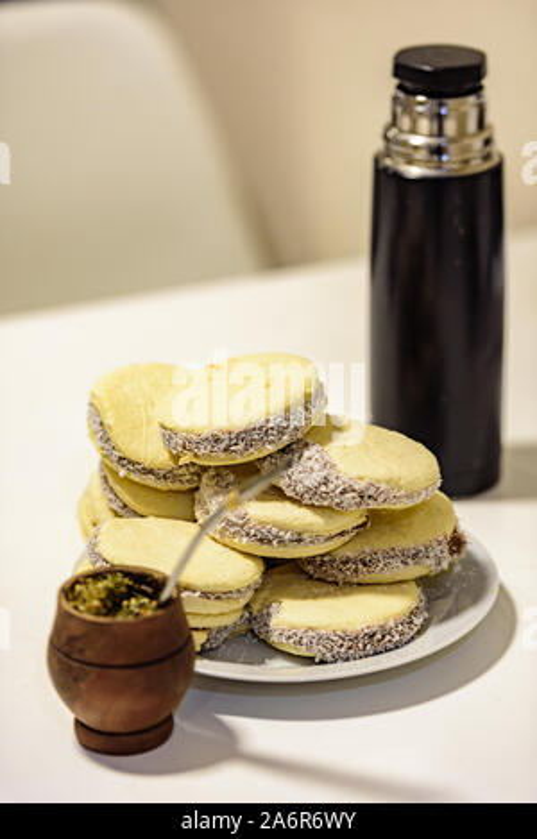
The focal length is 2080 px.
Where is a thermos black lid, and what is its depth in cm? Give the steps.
Location: (441, 70)
Edge pixels: (394, 68), (485, 70)
Size in pixels = sqrt((485 - 394)^2 + (70 - 68)^2) = 91 px
Real size: about 4.8 cm
Depth = focal length * real size / size in pixels = 2080 * 4.8 / 91 = 109.7 cm
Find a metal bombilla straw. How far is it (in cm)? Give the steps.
Location: (219, 516)
Edge pixels: (160, 605), (289, 455)
Size in pixels = sqrt((289 - 160)^2 + (605 - 455)^2) = 198 px
Real size: about 8.4 cm
Depth = focal length * real size / size in pixels = 2080 * 8.4 / 198 = 88.2 cm
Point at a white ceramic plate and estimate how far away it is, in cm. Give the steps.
Location: (439, 634)
Edge pixels: (199, 673), (496, 591)
Size in pixels = sqrt((496 - 199)^2 + (673 - 591)^2) = 308 px
Real size: about 14.5 cm
Depth = focal length * real size / size in pixels = 2080 * 14.5 / 308 = 97.9 cm
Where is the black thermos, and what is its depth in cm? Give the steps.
Location: (439, 267)
Edge pixels: (435, 45), (450, 492)
Size in pixels = sqrt((450 - 435)^2 + (492 - 45)^2) = 447 px
Real size: about 24.6 cm
Depth = focal length * real size / size in pixels = 2080 * 24.6 / 447 = 114.5 cm
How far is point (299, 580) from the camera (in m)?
0.98
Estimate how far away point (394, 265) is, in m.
1.15
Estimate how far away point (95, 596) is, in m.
0.90
